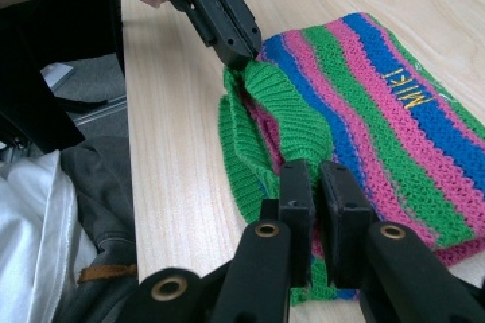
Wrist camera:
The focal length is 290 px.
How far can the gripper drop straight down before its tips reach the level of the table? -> 52mm
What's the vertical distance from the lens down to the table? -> 150mm
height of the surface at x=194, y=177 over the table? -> 0mm
